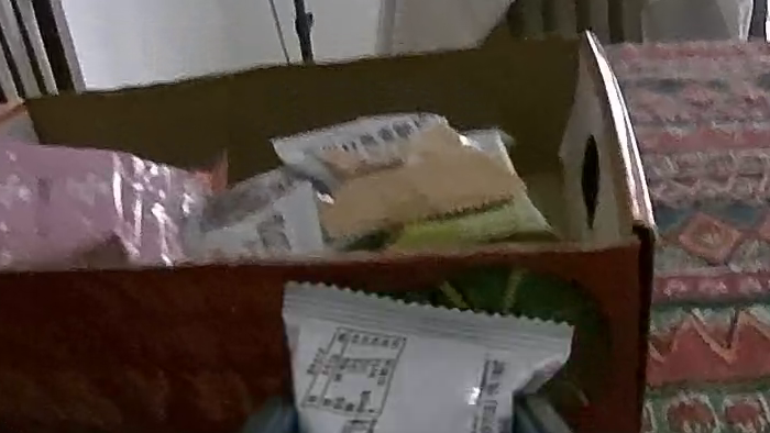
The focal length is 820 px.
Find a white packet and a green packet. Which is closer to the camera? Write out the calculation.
White packet: at (406, 392), depth ≈ 13.7 cm
Green packet: at (516, 219), depth ≈ 24.6 cm
Compare the depths: 13.7 < 24.6
Closer: white packet
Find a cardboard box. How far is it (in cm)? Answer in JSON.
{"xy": [150, 353], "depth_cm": 22.2}
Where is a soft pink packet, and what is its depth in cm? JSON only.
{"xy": [28, 204], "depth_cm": 25.9}
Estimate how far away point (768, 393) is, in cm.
23.3
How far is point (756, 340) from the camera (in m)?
0.26
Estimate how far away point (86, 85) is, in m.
1.37
